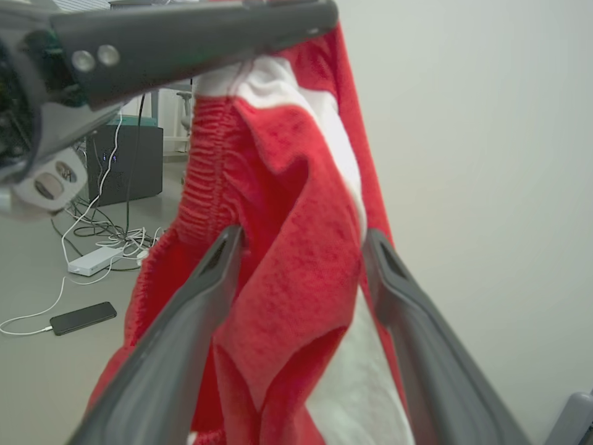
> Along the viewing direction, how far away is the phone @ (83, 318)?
89.7 cm.
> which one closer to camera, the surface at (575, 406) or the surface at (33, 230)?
The surface at (575, 406).
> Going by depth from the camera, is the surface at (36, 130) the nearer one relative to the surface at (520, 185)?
Yes.
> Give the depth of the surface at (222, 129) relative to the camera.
9.6 cm.
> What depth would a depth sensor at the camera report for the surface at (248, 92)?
9.2 cm.
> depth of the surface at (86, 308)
93.9 cm.
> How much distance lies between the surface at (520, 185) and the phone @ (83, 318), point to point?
114.7 cm.
